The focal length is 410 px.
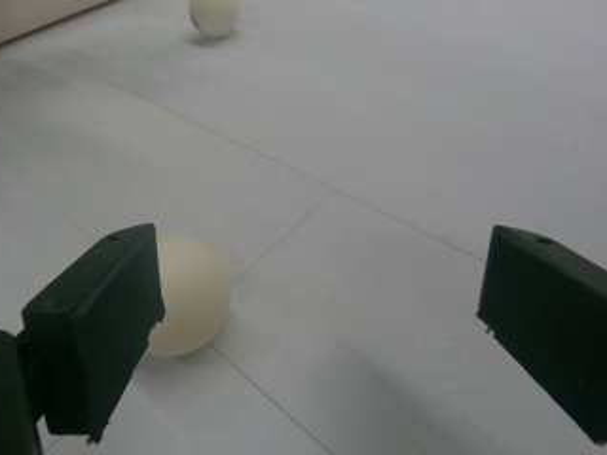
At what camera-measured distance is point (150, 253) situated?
88 mm

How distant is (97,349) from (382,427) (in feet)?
0.30

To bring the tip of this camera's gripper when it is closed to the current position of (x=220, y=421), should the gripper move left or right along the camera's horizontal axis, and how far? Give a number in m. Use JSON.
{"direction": "left", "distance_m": 0.029}

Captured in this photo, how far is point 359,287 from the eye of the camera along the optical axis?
16.0 cm

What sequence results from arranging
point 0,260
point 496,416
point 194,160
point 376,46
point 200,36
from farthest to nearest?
point 200,36 → point 376,46 → point 194,160 → point 0,260 → point 496,416

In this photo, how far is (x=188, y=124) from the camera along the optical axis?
247 mm

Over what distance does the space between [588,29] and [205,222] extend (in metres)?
0.30

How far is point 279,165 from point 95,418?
16.4cm

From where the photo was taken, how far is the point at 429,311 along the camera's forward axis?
15.1 centimetres

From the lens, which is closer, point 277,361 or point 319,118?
point 277,361

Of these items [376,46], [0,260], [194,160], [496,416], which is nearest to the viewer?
[496,416]

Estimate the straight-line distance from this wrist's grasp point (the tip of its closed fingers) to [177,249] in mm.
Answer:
46

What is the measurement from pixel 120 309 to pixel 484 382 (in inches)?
4.45

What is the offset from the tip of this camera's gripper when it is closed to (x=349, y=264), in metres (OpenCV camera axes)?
(0.016, 0.008, 0.055)

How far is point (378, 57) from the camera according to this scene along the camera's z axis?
28.8 centimetres

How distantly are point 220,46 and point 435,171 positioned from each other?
0.21 meters

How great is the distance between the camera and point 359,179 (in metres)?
0.20

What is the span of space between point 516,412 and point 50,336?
0.417 ft

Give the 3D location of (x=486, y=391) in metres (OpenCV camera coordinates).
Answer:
(0.057, 0.051, 0.130)

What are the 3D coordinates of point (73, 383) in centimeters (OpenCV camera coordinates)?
(-3.5, 2.4, 6.0)

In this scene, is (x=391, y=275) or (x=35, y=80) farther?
(x=35, y=80)

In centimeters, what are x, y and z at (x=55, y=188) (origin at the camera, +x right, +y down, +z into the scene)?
(-13.2, -2.1, 21.2)

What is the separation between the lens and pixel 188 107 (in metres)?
0.26

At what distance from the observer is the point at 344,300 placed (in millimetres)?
156

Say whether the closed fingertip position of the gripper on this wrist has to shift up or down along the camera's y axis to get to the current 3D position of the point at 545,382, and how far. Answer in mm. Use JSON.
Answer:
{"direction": "down", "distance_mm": 23}

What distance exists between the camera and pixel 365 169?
0.21 metres

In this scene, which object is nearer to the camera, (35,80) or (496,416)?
(496,416)
